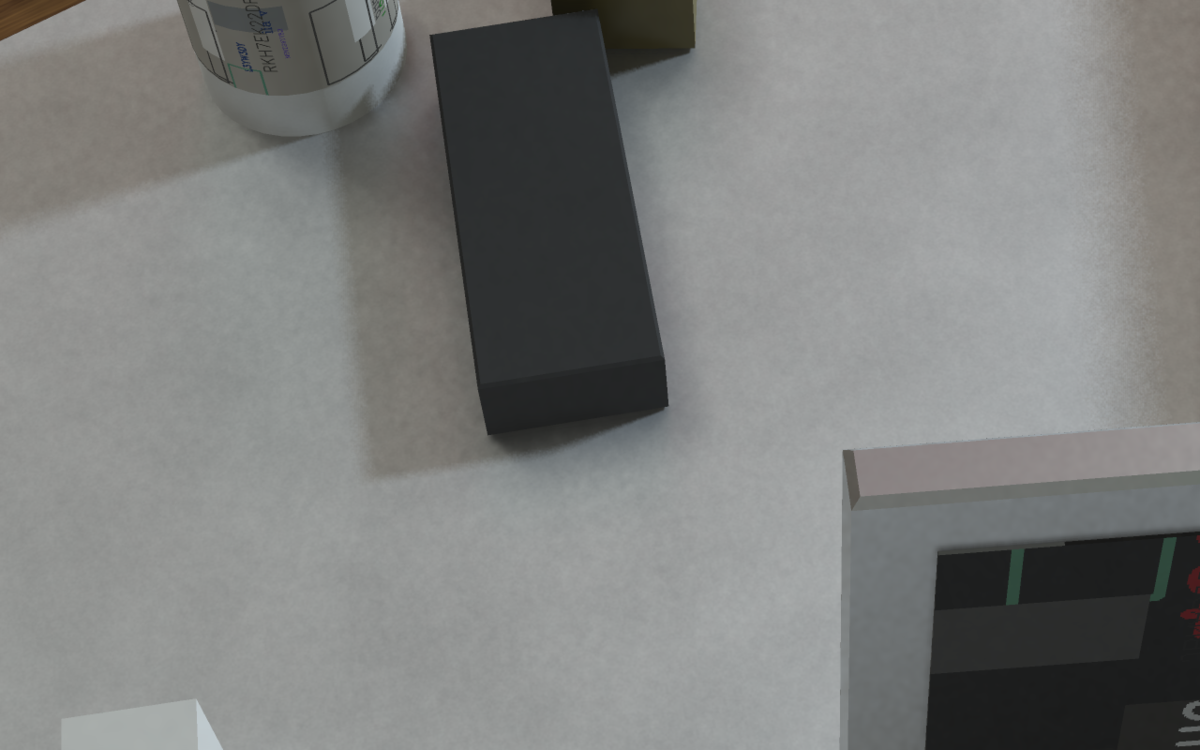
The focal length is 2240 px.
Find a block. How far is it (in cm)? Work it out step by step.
Location: (547, 224)
Endpoints: (456, 235), (635, 207)
Size in pixels = √((635 - 456)² + (235 - 207)²) = 181 px
Real size ≈ 3.9 cm
Distance = focal length · real size / size in pixels = 2240 · 3.9 / 181 = 48.3 cm
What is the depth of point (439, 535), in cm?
46.6
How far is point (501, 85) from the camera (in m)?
0.51
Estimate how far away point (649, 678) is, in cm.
44.5
